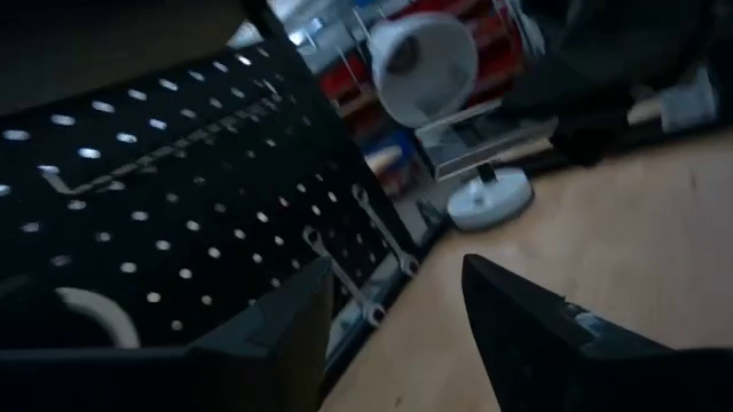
**What depth does the camera see the surface at (282, 244) at?**
0.406 m

**Next: the surface at (102, 304) or the surface at (449, 22), which is closer to the camera?**
the surface at (102, 304)

**Estimate the true distance between the surface at (442, 315) and the surface at (282, 244).**
0.191 m

**Can you tell how far the surface at (659, 125) is from the camera?**
0.481 m

**i need the depth for the surface at (442, 315)**
0.401 m

**In this picture, how far from the camera is the surface at (442, 104)?**
0.492 m

